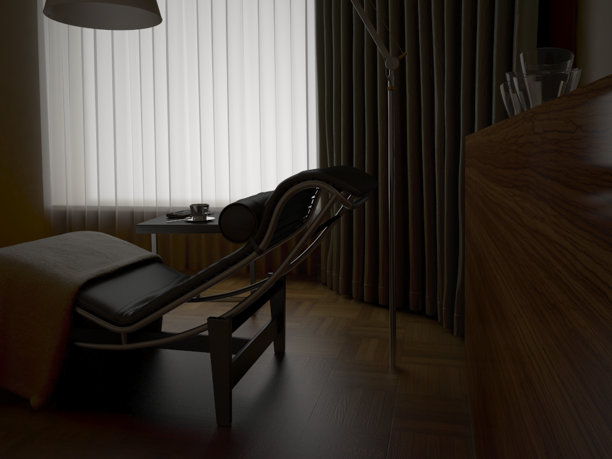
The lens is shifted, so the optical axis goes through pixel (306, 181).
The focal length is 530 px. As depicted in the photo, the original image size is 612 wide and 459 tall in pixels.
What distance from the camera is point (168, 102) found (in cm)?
363

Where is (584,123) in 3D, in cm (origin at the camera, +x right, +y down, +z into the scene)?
(19, -4, 35)

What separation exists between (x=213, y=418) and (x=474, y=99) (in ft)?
5.39

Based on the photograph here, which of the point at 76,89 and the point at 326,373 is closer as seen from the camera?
the point at 326,373

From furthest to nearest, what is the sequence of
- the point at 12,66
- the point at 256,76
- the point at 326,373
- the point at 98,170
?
1. the point at 12,66
2. the point at 98,170
3. the point at 256,76
4. the point at 326,373

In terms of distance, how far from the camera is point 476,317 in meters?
1.31

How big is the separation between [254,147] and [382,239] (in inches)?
46.2

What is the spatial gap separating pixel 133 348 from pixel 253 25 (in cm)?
236

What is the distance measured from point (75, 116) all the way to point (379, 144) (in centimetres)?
232

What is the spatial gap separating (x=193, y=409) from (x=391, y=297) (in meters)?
0.83

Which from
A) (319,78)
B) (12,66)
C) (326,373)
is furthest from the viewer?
(12,66)

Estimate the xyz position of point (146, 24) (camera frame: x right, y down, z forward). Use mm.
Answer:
(-702, -695, 2326)

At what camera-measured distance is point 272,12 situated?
3.46m

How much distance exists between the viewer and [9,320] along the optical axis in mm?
1823

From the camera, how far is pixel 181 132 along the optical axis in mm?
3633

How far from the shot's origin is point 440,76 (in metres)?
2.47

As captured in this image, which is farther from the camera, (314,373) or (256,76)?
(256,76)

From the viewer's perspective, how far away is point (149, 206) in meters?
3.73

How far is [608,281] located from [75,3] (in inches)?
94.6

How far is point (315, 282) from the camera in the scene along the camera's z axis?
3.45 m

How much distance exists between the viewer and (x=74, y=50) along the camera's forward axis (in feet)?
12.5

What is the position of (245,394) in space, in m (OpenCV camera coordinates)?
(-0.21, 0.75, 1.87)

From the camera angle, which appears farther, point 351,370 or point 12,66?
point 12,66
